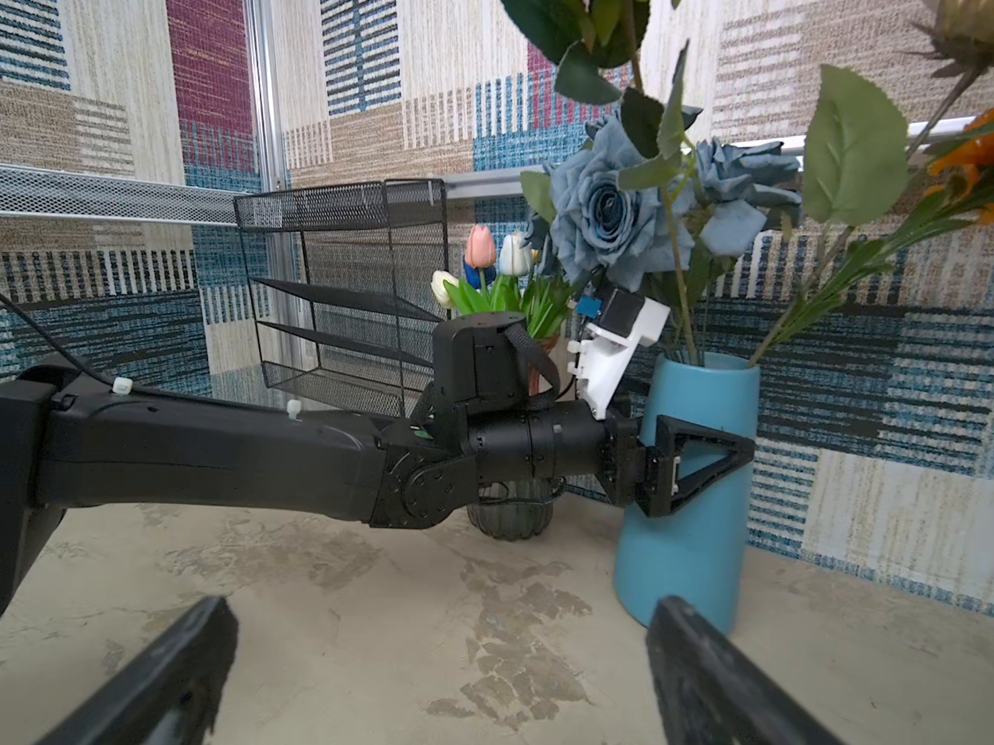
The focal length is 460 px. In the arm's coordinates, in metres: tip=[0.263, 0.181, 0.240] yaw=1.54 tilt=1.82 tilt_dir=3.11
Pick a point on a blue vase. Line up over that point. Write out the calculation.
Blue vase: at (679, 554)
Where the gripper would land: below the picture
Offset right in the picture ≈ 0.188 m
Offset up in the picture ≈ 0.235 m
Picture right, in the arm's axes = (cos(yaw), sin(yaw)) = (cos(1.54), sin(1.54)) = (0.031, 1.000)
Picture up, in the arm's axes = (-sin(yaw), cos(yaw)) = (-1.000, 0.031)
Move = offset right × picture right + offset up × picture up = 0.188 × (0.031, 1.000) + 0.235 × (-1.000, 0.031) = (-0.229, 0.195) m
New position = tip + move = (0.263, 0.181) + (-0.229, 0.195) = (0.034, 0.376) m
Length of the move = √((-0.229)² + 0.195²) = 0.301 m
Lined up before moving (within 0.02 m)? 0.301 ≥ 0.02, so no
